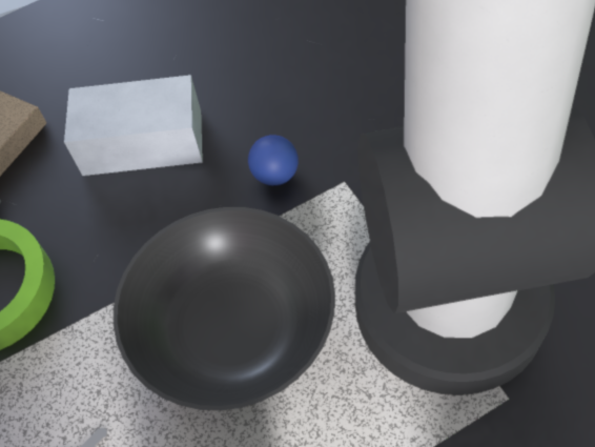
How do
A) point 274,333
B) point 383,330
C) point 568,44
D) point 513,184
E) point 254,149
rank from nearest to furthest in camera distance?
point 568,44, point 513,184, point 383,330, point 274,333, point 254,149

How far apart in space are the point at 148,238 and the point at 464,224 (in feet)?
0.969

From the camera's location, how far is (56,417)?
0.519 m

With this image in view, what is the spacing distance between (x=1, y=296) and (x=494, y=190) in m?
0.391

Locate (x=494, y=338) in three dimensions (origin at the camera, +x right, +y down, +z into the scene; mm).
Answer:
(129, 75, 489)

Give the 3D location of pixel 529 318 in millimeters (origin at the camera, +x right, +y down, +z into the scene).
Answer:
(154, 63, 494)

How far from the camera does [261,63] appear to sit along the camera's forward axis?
0.679m

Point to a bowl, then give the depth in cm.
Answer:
(224, 308), 54.8 cm

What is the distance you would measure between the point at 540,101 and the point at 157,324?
0.322 m

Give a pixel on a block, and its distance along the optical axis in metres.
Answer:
[134, 125], 0.592 metres

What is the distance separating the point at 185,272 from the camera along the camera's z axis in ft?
1.826

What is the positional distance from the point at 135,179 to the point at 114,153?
0.096 ft

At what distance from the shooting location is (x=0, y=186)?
627mm

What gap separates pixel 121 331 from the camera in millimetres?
507

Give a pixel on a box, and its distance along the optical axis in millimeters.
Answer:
[3, 135], 626 millimeters

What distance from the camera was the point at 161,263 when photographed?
548 mm

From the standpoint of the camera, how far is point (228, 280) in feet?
1.836

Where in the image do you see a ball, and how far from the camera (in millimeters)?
[272,160], 577 millimeters

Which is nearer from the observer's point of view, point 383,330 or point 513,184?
point 513,184

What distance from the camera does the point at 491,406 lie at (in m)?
0.500

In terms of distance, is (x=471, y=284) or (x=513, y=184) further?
(x=471, y=284)
